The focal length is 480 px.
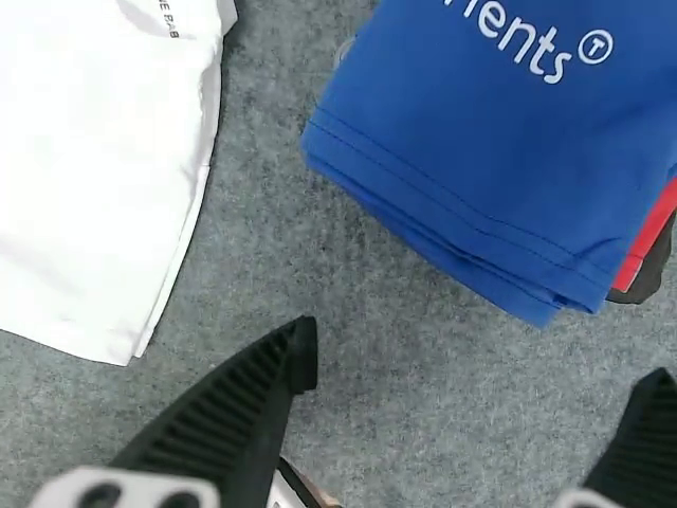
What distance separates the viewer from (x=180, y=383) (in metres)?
0.26

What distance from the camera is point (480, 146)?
19.3 cm

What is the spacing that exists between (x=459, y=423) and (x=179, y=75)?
0.24m

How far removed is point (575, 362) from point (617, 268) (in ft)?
0.35

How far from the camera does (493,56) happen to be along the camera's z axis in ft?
0.62

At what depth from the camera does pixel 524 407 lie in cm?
28.3

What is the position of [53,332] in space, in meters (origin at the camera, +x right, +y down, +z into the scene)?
(-0.153, 0.041, 0.248)

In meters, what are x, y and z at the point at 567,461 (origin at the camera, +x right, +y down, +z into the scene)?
(0.134, 0.127, 0.292)

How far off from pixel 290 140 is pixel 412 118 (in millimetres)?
77

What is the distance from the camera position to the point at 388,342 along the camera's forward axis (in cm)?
26.7

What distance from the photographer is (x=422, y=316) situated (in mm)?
267

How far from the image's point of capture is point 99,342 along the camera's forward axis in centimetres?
25.1

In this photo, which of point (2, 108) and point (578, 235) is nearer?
point (578, 235)

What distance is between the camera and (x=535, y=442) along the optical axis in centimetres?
28.8

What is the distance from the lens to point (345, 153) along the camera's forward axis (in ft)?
0.62

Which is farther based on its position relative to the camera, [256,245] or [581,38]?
[256,245]

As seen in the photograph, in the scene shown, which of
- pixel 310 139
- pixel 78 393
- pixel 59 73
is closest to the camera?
pixel 310 139

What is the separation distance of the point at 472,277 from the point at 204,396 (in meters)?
0.13

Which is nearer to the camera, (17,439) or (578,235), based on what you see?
(578,235)

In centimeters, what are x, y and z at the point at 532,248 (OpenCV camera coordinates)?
(7.3, -0.3, 19.1)

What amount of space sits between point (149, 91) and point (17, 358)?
15.5cm

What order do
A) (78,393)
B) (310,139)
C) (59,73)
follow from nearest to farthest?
(310,139)
(59,73)
(78,393)

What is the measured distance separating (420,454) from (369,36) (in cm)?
22.5
